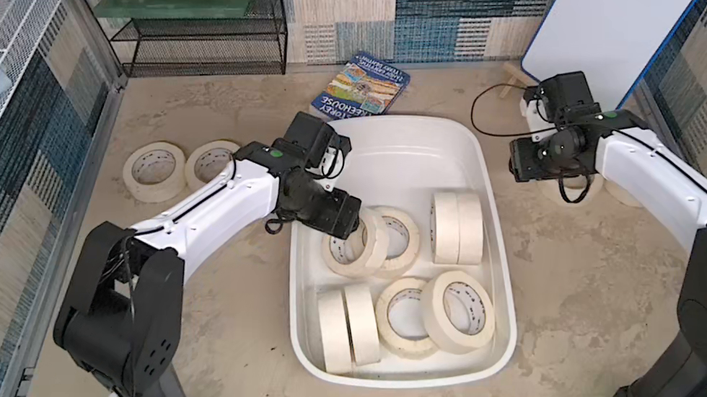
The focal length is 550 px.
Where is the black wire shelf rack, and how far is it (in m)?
(224, 16), 0.955 m
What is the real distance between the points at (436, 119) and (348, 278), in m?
0.330
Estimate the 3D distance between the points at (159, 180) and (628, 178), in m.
0.809
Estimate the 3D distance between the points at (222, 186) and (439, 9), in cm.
73.8
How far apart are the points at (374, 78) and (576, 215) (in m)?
0.484
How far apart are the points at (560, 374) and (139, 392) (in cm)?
62.4
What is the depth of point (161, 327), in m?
0.468
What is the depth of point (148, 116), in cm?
116.4
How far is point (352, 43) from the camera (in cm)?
123.5
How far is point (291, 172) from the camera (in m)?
0.659
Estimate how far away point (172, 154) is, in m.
1.049
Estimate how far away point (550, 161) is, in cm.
79.5
